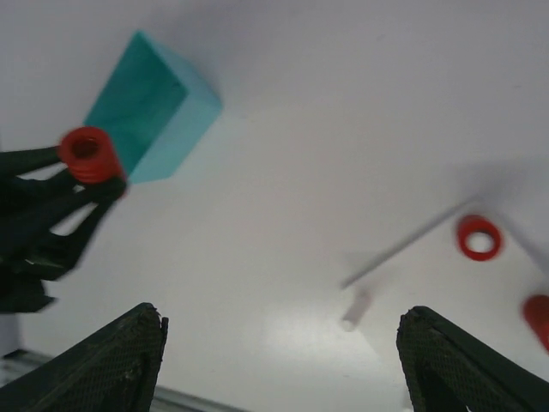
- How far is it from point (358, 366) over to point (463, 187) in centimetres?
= 20.6
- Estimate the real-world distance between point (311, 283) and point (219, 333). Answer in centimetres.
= 14.8
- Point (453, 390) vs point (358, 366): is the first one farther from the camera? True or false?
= False.
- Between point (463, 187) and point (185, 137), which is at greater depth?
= point (185, 137)
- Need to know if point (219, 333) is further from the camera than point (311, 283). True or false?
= True.
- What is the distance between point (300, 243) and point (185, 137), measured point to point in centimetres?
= 18.1
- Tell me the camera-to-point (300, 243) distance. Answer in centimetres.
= 36.6
